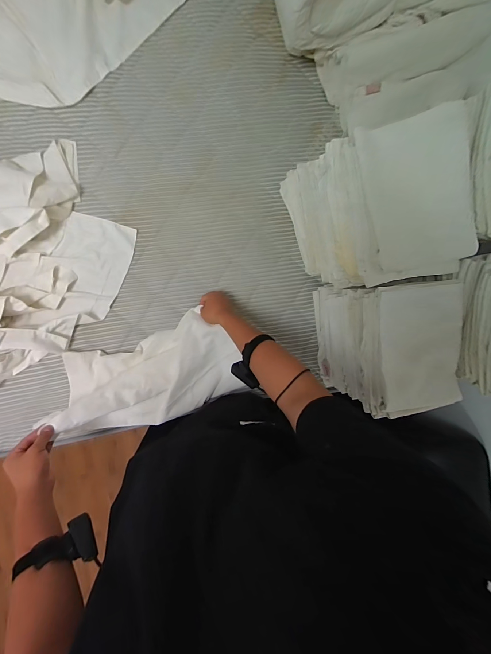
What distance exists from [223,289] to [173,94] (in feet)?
1.722

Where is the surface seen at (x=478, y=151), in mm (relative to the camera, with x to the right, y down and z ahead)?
(410, -308, 509)

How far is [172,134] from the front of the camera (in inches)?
30.65

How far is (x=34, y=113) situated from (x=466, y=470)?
1.446m

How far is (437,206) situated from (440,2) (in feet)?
1.691

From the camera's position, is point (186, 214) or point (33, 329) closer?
point (33, 329)

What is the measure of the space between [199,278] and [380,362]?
505 mm

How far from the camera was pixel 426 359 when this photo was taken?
23.52 inches

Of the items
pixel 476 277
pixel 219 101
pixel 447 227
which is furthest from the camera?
pixel 219 101

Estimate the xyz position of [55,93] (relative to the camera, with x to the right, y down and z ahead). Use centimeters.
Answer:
(-46.2, -57.1, 70.7)

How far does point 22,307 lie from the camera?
0.667 meters

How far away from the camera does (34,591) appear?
0.408 metres

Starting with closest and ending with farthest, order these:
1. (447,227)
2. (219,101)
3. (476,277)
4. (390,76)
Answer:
1. (447,227)
2. (476,277)
3. (390,76)
4. (219,101)

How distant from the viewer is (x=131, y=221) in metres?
0.776

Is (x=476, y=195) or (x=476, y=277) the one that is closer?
(x=476, y=195)

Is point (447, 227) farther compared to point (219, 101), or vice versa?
point (219, 101)

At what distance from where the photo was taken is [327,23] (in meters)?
0.619

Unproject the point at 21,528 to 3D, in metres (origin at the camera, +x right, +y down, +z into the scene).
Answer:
(-0.363, 0.327, 0.470)

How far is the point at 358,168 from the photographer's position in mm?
523

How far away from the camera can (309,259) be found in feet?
2.579

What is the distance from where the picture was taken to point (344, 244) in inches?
22.75

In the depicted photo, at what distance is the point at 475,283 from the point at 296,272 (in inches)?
15.94

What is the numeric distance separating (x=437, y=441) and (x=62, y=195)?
1207 mm
